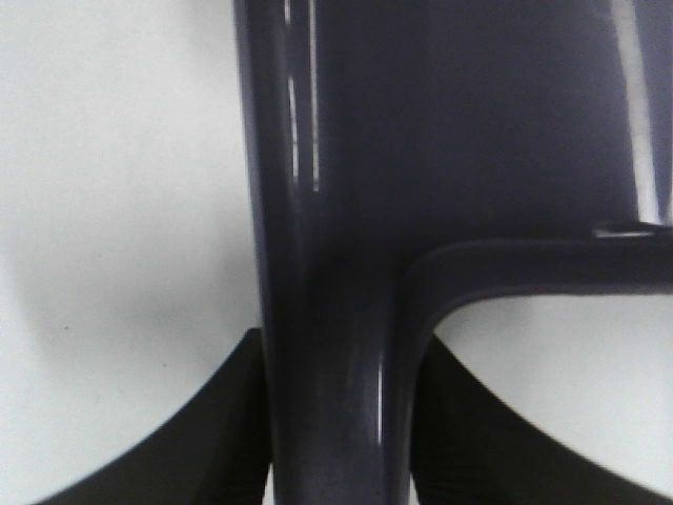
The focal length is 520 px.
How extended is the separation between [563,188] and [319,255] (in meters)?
0.05

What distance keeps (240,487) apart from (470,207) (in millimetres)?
68

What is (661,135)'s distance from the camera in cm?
10.4

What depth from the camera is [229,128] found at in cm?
10.7

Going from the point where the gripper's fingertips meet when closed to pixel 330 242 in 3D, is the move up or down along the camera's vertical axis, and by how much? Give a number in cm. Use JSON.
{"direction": "up", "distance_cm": 2.9}

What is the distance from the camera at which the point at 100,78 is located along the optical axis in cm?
10.5

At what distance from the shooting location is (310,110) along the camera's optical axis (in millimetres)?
104

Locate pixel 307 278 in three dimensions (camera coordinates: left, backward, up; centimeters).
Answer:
(0.6, -11.3, -1.1)

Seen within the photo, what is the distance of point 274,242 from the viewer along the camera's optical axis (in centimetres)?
11.3

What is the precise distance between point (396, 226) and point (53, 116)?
75 mm

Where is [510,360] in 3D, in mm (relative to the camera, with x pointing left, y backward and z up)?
(-42, -126, -32)

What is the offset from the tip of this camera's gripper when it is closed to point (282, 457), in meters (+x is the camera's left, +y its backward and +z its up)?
(0.012, -0.004, -0.023)

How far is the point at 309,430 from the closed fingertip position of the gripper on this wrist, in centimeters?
1.7

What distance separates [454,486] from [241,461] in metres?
0.03

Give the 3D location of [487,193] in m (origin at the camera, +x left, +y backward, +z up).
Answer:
(-0.032, -0.108, 0.008)

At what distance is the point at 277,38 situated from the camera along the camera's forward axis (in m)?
0.10

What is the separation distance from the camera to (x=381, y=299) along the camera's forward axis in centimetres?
11.4

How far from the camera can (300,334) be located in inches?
4.60

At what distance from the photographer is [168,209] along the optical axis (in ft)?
0.38

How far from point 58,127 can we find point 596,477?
0.11 meters

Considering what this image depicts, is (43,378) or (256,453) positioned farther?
(43,378)

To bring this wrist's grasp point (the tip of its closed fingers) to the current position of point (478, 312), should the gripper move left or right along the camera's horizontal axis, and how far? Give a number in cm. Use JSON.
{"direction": "right", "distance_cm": 3.3}

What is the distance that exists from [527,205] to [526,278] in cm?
1.7
